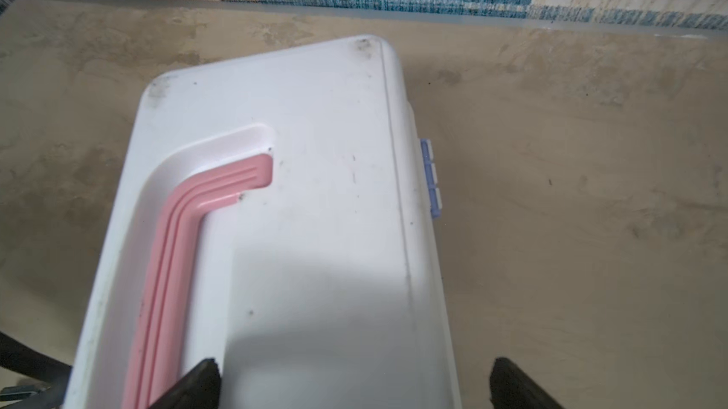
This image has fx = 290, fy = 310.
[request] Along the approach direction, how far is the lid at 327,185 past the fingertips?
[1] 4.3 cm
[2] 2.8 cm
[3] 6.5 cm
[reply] 1
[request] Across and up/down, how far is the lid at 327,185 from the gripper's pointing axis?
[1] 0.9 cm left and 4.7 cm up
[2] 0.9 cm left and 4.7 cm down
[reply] 1
